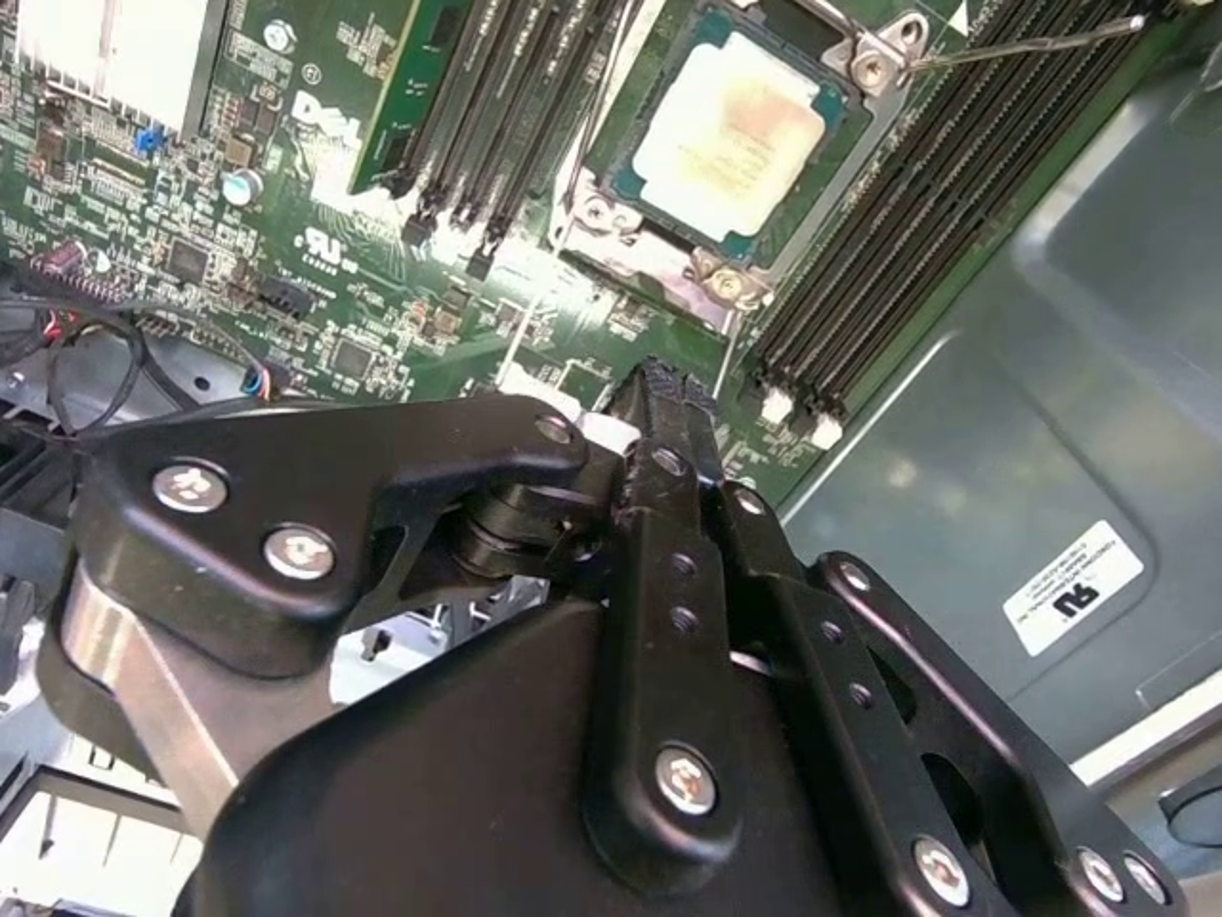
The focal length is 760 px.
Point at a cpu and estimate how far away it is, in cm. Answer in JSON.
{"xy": [736, 123], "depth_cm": 20.6}
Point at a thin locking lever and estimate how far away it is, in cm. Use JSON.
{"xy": [1062, 41], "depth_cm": 19.5}
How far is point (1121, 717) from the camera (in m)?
0.14
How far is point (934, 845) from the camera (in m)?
0.07
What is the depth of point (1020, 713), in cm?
15.8
